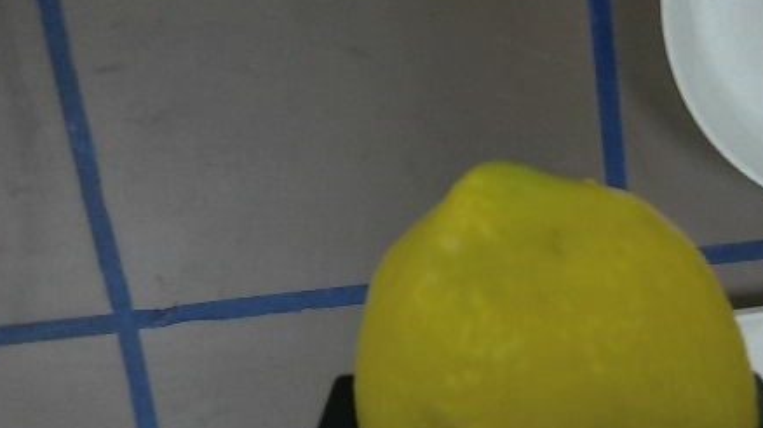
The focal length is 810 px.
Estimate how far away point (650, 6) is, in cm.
35.8
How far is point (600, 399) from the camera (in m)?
0.102
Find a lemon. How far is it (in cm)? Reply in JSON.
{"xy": [554, 376], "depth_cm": 10.2}
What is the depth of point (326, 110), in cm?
36.5
